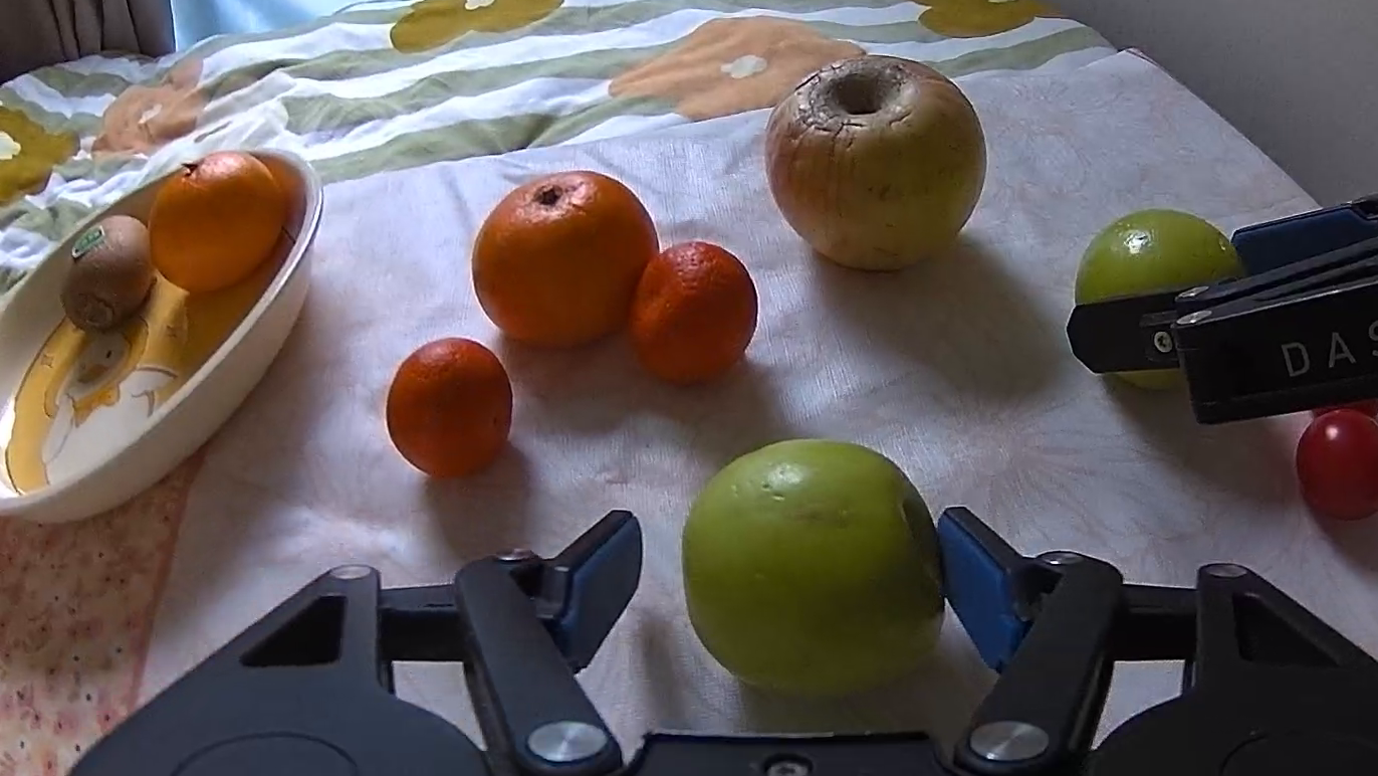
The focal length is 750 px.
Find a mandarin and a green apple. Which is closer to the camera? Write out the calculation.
Mandarin: at (695, 312), depth: about 19.8 cm
Green apple: at (808, 569), depth: about 11.9 cm
Compare the depths: 11.9 < 19.8
Closer: green apple
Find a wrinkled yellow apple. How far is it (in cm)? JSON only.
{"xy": [875, 159], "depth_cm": 21.4}
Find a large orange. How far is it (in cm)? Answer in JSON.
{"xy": [564, 257], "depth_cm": 20.4}
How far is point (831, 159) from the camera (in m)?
0.217
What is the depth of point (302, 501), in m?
0.180
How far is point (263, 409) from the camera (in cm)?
20.2
